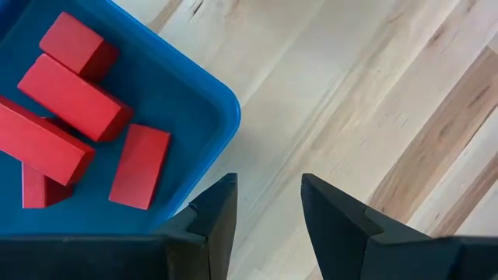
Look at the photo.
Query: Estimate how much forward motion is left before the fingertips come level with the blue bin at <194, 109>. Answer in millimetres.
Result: 100
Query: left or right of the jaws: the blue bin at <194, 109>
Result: left
